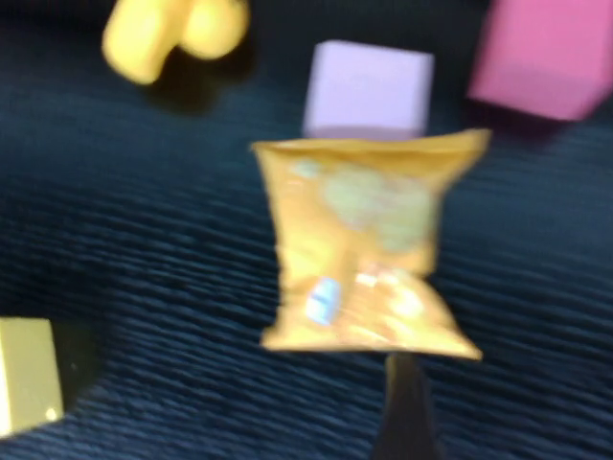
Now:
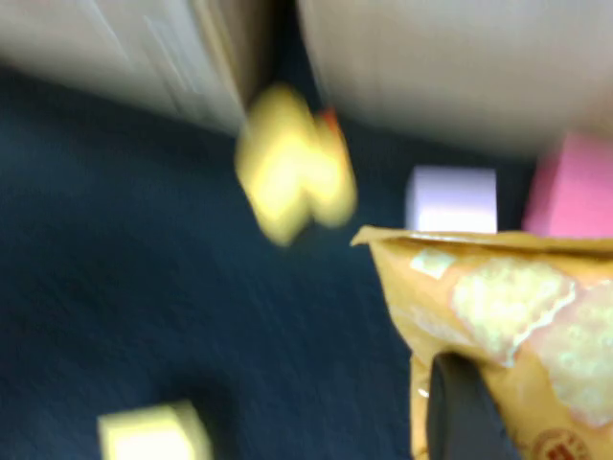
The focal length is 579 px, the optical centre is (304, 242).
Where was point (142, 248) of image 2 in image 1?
out of view
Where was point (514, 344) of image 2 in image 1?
moved
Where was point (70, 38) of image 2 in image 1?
out of view
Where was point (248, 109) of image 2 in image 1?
out of view
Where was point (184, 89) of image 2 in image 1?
out of view
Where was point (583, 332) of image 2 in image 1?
moved
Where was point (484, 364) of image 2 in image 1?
moved
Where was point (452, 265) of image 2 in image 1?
moved
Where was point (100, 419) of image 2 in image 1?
out of view
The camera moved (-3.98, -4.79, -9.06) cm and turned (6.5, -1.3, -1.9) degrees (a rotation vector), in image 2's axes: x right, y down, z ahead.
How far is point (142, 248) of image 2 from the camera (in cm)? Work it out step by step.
In image 1: out of view, so can't triangulate
Depth by eye ≈ 34.2 cm
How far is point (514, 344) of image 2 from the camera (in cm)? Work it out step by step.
In image 1: it moved, so can't triangulate
Depth by eye ≈ 9.8 cm
